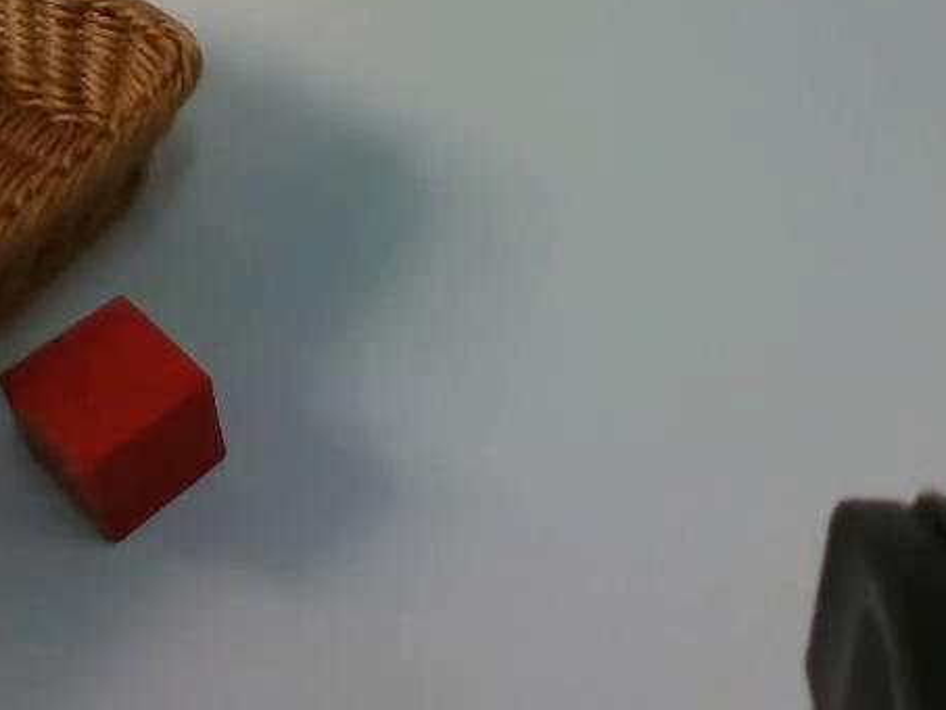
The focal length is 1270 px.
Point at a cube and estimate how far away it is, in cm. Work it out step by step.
Pixel: (113, 416)
Edge pixels: (59, 336), (182, 492)
Apparent span = √((182 - 59)² + (492 - 336)²) = 199 px
Actual span ≈ 6.9 cm
Distance = focal length · actual span / apparent span = 1270 · 6.9 / 199 = 44.0 cm
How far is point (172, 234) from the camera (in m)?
0.532
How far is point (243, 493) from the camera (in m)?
0.453
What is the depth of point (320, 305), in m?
0.508
